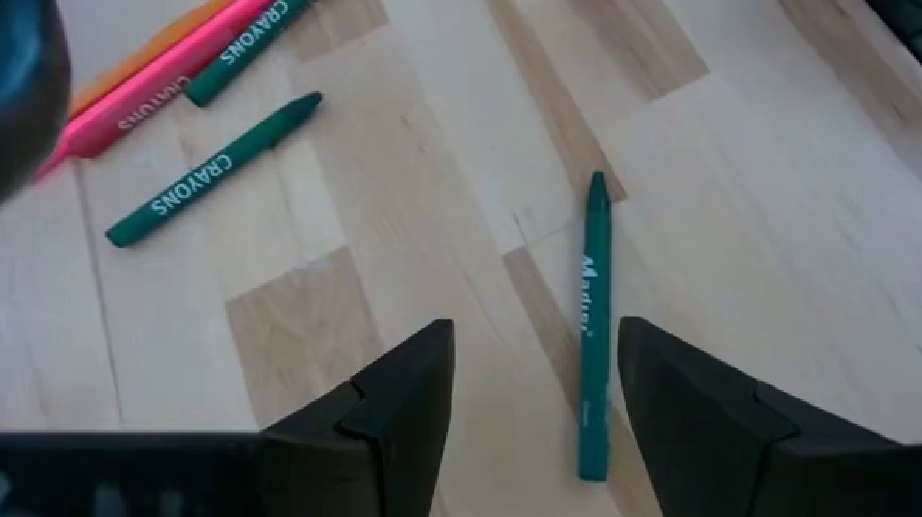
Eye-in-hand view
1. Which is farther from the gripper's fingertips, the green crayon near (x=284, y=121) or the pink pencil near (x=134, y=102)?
pink pencil
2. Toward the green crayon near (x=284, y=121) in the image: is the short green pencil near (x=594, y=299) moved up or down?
up
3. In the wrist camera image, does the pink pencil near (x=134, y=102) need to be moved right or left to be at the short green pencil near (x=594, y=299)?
right
